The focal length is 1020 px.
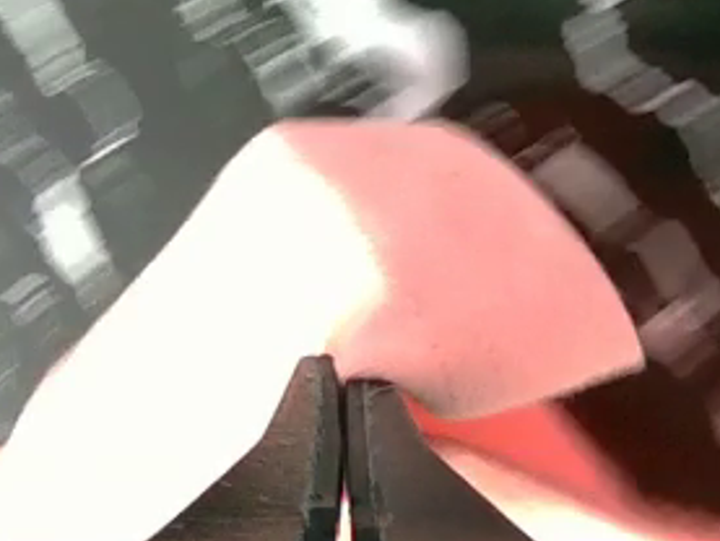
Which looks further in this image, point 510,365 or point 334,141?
point 334,141

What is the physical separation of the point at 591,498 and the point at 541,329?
51 mm

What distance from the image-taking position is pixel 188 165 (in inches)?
9.81

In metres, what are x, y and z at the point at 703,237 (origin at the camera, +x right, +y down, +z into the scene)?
(0.060, -0.006, 0.176)

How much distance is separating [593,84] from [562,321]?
0.042 meters

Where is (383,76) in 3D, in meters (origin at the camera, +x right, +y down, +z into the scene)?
(0.005, -0.039, 0.204)

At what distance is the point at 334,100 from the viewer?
21.3cm

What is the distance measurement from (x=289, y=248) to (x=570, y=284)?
50 millimetres

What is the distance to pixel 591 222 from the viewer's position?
7.38 inches

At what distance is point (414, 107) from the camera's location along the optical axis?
0.202m

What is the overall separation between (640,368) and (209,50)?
11.6 centimetres

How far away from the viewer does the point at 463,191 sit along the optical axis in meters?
0.184

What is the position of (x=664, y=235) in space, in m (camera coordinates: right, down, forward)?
(0.054, -0.006, 0.181)

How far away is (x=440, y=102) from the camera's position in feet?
0.648

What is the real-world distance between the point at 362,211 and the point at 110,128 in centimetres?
10.7

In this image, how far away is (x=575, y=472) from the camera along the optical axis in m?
0.205

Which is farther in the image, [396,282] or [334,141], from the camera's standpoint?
[334,141]

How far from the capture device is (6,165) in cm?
29.6

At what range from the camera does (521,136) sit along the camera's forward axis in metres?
0.190
